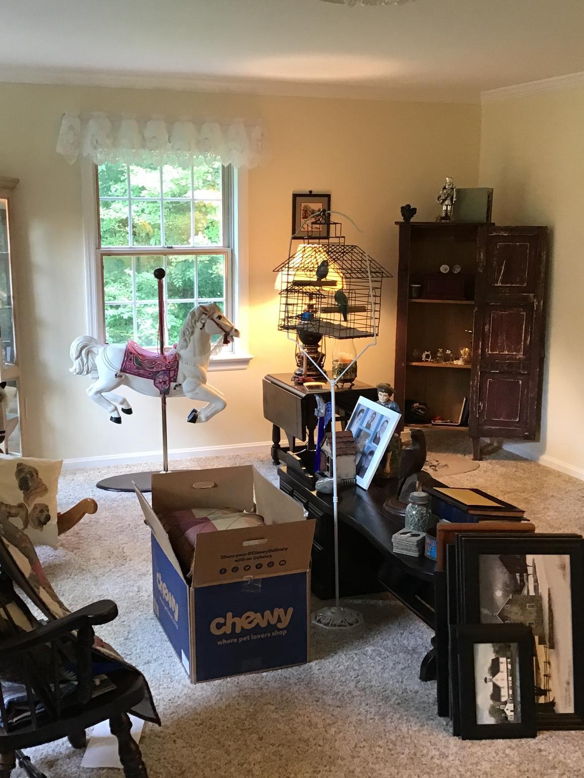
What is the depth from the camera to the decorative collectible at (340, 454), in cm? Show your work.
Edges: (338, 431), (340, 485)
Actual size across the line of sight: about 24.6 cm
Apparent size = sqrt((340 - 338)^2 + (485 - 431)^2) = 54 px
Focal length: about 930 px
Distance = focal length * actual size / apparent size = 930 * 24.6 / 54 = 423.7 cm
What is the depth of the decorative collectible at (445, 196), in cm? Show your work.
Edges: (446, 177), (446, 221)
Actual size across the line of sight: about 28.4 cm
Apparent size = 221 - 177 = 44 px
Distance = focal length * actual size / apparent size = 930 * 28.4 / 44 = 600.3 cm
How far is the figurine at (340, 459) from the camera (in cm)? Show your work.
Edges: (338, 431), (338, 484)
Actual size across the line of sight: about 24.6 cm
Apparent size = 484 - 431 = 53 px
Distance = focal length * actual size / apparent size = 930 * 24.6 / 53 = 431.7 cm
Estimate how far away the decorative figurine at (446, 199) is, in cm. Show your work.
Edges: (446, 177), (446, 221)
Actual size across the line of sight: about 28.4 cm
Apparent size = 221 - 177 = 44 px
Distance = focal length * actual size / apparent size = 930 * 28.4 / 44 = 600.3 cm
